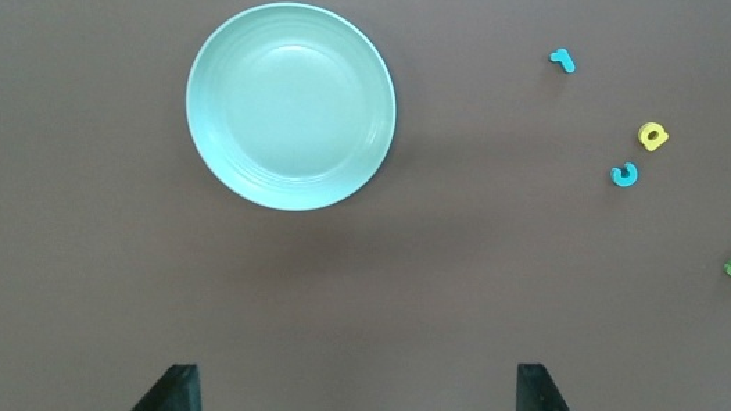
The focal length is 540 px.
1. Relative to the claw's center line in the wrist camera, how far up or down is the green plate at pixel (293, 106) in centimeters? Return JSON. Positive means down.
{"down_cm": -9.5}
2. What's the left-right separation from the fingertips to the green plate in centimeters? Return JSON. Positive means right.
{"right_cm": -8.9}
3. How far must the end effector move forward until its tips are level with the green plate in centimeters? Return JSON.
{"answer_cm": 37.3}
